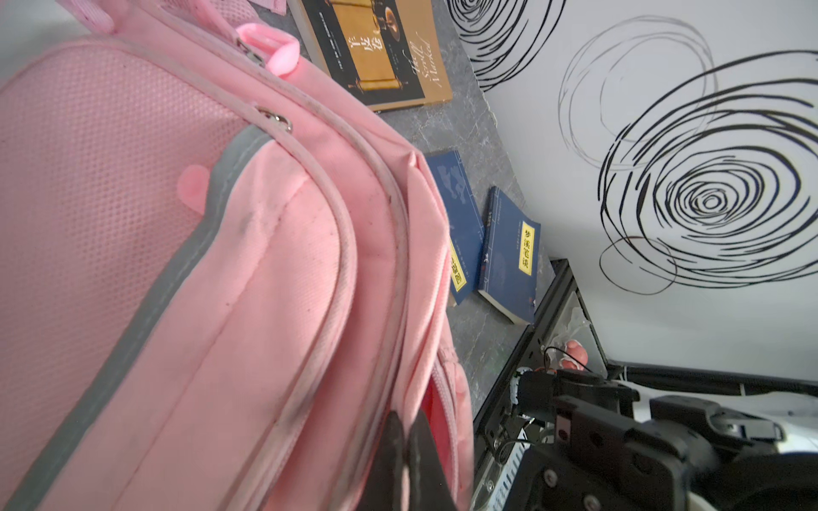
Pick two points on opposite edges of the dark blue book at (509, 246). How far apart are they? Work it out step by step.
Real span ≈ 19.0 cm
Edge pixels: (506, 314), (512, 201)
Span in the image = sqrt((512 - 506)^2 + (314 - 201)^2) = 113 px
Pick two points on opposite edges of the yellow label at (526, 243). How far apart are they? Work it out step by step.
Real span ≈ 8.7 cm
Edge pixels: (524, 272), (528, 225)
Span in the image = sqrt((528 - 524)^2 + (272 - 225)^2) = 47 px
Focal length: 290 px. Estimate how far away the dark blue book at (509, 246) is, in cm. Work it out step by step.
Depth = focal length * real span / span in the image = 290 * 19.0 / 113 = 48.8 cm
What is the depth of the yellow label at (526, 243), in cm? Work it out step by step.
Depth = focal length * real span / span in the image = 290 * 8.7 / 47 = 53.7 cm
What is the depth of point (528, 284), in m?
0.48
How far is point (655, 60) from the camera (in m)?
0.40
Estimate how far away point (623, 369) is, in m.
0.66
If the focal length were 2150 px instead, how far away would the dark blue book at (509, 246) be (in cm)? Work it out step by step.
Depth = focal length * real span / span in the image = 2150 * 19.0 / 113 = 361.5 cm
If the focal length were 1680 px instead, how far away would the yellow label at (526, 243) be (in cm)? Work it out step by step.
Depth = focal length * real span / span in the image = 1680 * 8.7 / 47 = 311.0 cm
